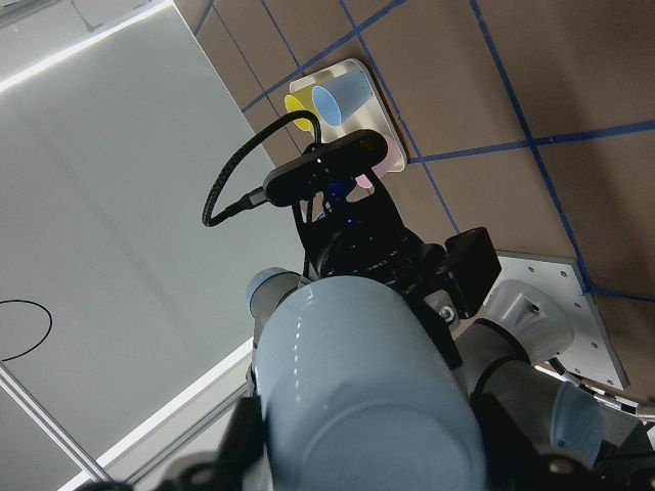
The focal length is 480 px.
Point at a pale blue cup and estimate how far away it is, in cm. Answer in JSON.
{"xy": [340, 96], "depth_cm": 78.7}
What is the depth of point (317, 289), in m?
0.19
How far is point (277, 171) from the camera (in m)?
0.32
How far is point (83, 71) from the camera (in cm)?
181.0
